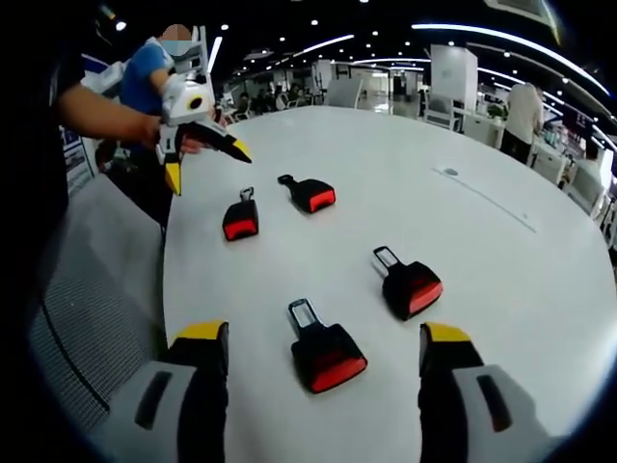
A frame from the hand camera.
<question>How far does the camera sit from the spot at (210, 144)?</question>
<answer>Around 0.282 m.</answer>
<question>Checking: how far is the spot at (207, 182) from my camera right now?</question>
<answer>Around 0.463 m.</answer>
<question>Which is further into the scene, the spot at (364, 93) or the spot at (316, 327)?</question>
<answer>The spot at (364, 93).</answer>
<question>What's the distance from my viewpoint to the spot at (243, 108)?</question>
<answer>Around 4.493 m.</answer>
<question>Which of the two, the spot at (317, 284) or the spot at (230, 234), is further from the camera?</question>
<answer>The spot at (230, 234).</answer>
